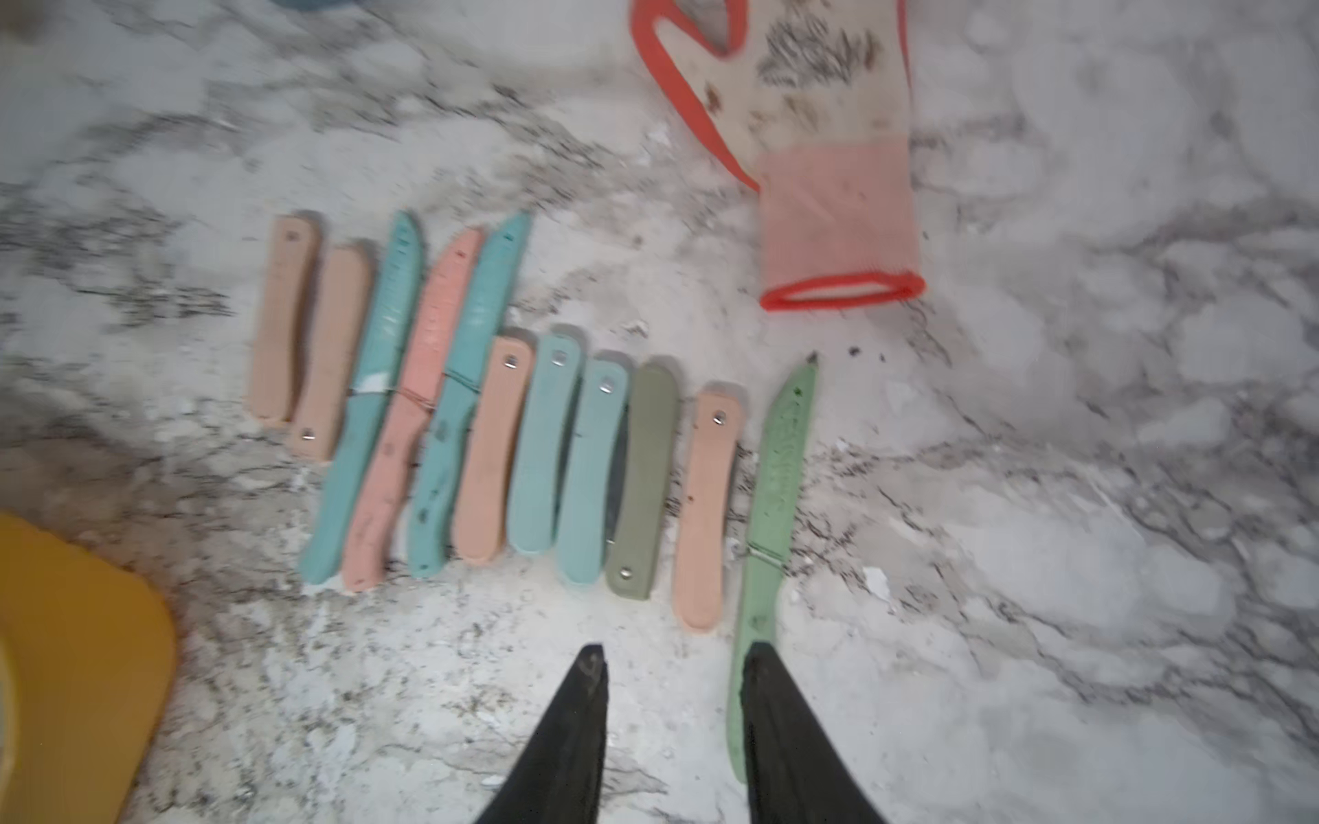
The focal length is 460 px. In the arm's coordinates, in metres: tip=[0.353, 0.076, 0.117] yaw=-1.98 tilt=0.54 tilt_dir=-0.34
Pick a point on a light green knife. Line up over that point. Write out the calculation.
Light green knife: at (778, 486)
Where the gripper would land: (675, 557)
Error right in the picture ≈ 0.045 m
Error up in the picture ≈ 0.028 m
Picture right, in the arm's axes = (cos(yaw), sin(yaw)) = (cos(-1.98), sin(-1.98)) = (-0.398, -0.917)
Picture up, in the arm's axes = (-sin(yaw), cos(yaw)) = (0.917, -0.398)
Move = error right * picture right + error up * picture up = 0.045 * (-0.398, -0.917) + 0.028 * (0.917, -0.398) = (0.008, -0.052) m
Goal = tip + move = (0.353, 0.076) + (0.008, -0.052) = (0.361, 0.024) m
Distance to move = sqrt(0.008^2 + (-0.052)^2) = 0.053 m
Lined up to begin with (within 0.02 m)? 0.053 >= 0.02, so no
